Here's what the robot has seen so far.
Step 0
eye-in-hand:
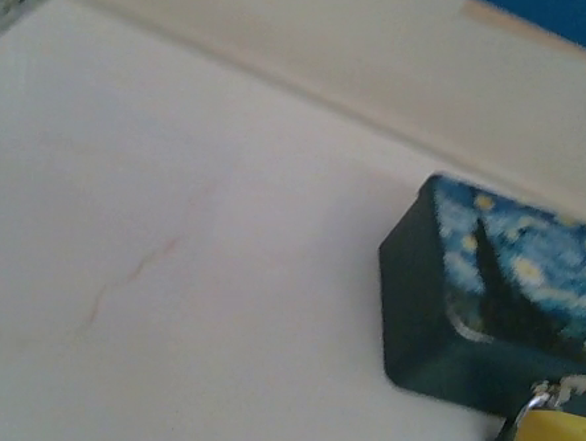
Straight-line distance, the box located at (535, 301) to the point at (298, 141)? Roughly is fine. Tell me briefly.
Around 0.24 metres.
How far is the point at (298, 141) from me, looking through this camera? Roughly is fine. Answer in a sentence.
Its depth is about 0.46 metres.
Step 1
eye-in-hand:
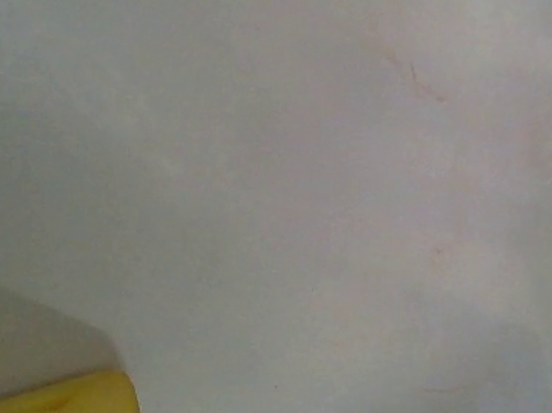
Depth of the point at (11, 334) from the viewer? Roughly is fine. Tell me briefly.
Depth: 0.09 metres.
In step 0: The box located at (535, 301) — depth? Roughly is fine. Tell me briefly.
About 0.31 metres from the camera.
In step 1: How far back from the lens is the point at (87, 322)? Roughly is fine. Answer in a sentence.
It's roughly 0.09 metres from the lens.
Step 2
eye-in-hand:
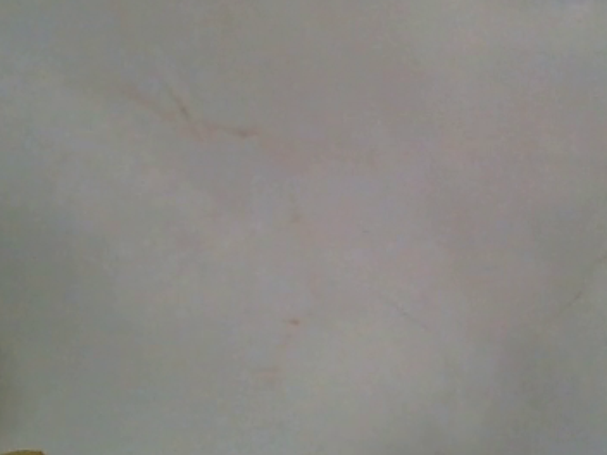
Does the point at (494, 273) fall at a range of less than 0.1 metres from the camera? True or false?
False
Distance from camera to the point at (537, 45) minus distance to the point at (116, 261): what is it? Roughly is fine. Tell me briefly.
Just about 0.08 metres.
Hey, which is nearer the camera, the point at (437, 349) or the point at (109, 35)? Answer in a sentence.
The point at (109, 35) is closer.
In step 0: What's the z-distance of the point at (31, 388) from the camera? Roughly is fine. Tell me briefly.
Roughly 0.24 metres from the viewpoint.
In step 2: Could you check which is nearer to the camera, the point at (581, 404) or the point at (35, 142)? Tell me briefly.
The point at (35, 142), it seems.
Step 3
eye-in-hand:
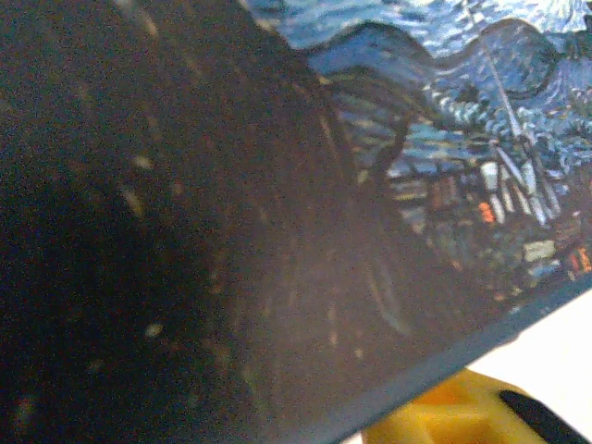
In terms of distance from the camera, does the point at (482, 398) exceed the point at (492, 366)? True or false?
False
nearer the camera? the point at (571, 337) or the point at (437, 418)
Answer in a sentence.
The point at (437, 418) is closer to the camera.
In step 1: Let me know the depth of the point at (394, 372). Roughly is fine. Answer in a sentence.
Its depth is about 0.16 metres.
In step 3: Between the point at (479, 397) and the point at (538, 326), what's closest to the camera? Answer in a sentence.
It's the point at (479, 397).
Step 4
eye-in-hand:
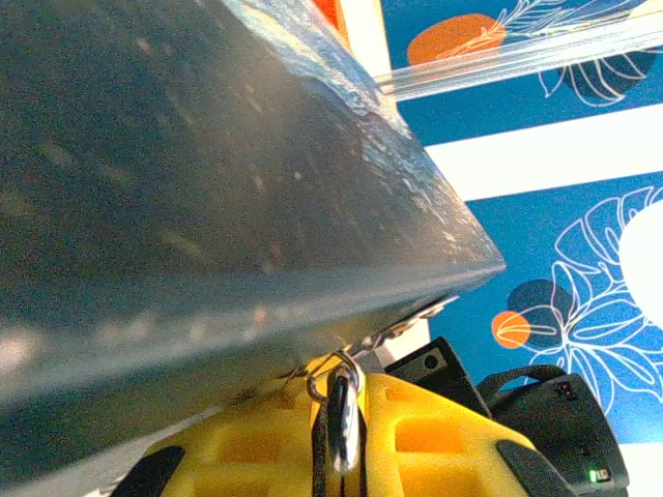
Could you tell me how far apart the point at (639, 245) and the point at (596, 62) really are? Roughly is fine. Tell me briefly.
Just about 0.32 metres.
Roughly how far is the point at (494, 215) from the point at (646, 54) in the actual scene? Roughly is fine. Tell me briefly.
Straight line: 0.36 metres.
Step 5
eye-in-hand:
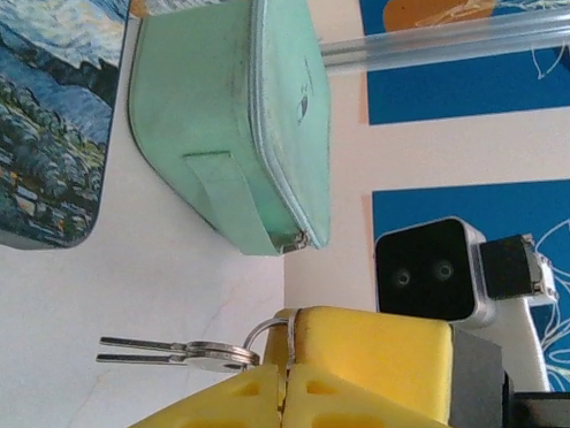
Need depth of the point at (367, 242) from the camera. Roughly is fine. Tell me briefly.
About 0.70 metres from the camera.
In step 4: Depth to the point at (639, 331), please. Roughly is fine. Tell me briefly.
Close to 0.63 metres.
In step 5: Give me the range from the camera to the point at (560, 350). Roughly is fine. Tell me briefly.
Close to 0.61 metres.
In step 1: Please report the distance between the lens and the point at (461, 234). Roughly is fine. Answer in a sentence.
It's 0.16 metres away.
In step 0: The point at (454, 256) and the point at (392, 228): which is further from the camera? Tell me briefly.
Looks like the point at (392, 228).
